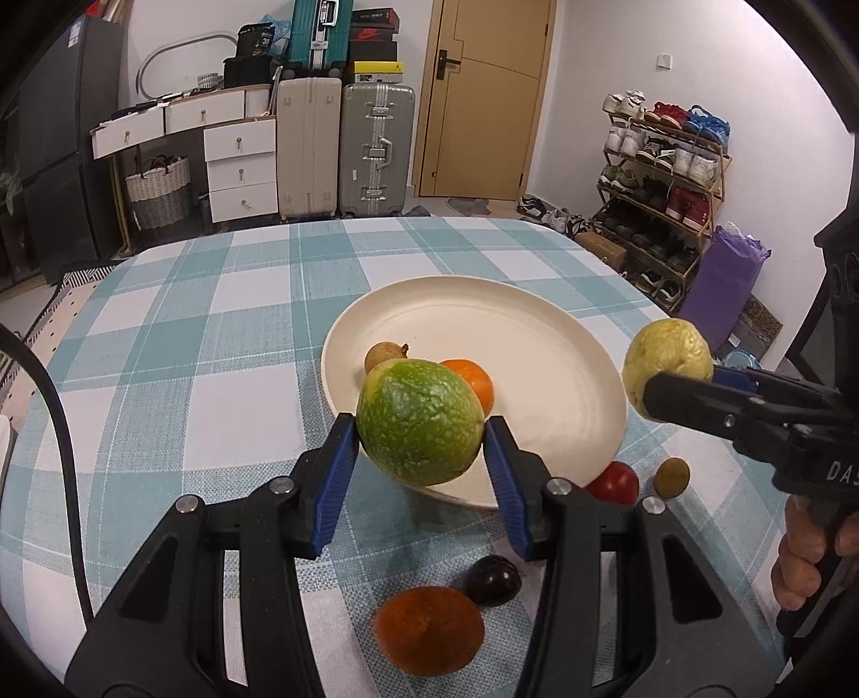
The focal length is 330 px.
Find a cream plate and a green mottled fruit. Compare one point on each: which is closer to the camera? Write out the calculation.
Cream plate: pixel (537, 344), depth ≈ 25.1 cm
Green mottled fruit: pixel (418, 422), depth ≈ 10.3 cm
Compare the depths: 10.3 < 25.1
Closer: green mottled fruit
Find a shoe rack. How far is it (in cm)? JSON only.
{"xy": [660, 188], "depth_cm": 134.9}
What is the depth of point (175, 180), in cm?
117.9
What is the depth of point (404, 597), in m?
0.093
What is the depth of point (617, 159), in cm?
162.7
